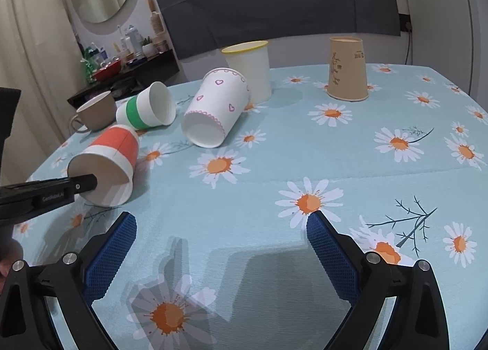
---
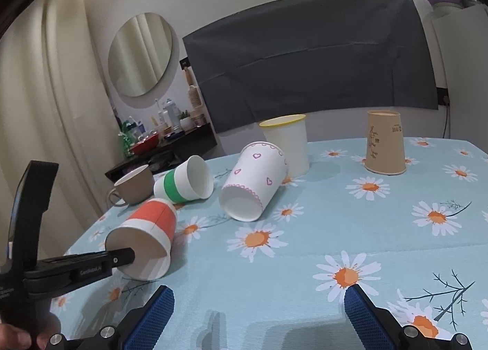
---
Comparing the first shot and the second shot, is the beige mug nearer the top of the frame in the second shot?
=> no
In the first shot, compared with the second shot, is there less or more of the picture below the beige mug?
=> more
